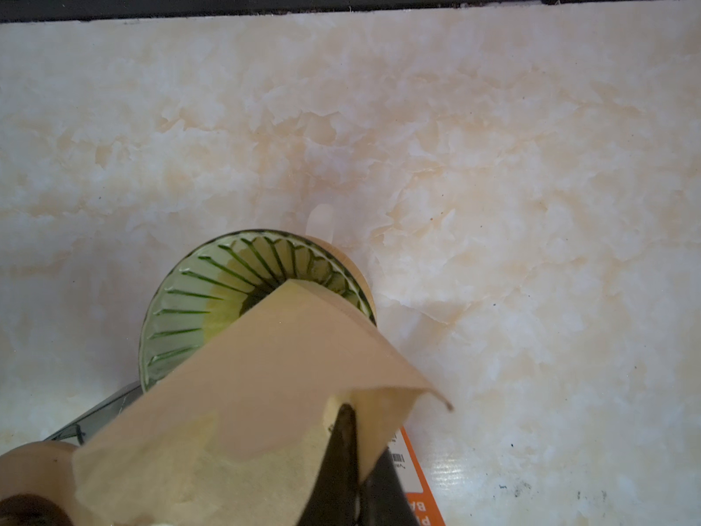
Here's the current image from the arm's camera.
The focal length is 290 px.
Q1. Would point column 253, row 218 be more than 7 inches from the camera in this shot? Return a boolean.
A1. True

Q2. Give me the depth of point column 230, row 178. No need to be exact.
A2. 11 inches

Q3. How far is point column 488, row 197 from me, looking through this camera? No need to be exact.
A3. 10 inches

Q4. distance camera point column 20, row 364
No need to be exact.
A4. 11 inches

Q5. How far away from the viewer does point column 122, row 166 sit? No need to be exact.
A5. 11 inches

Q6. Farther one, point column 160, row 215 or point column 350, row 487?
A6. Point column 160, row 215

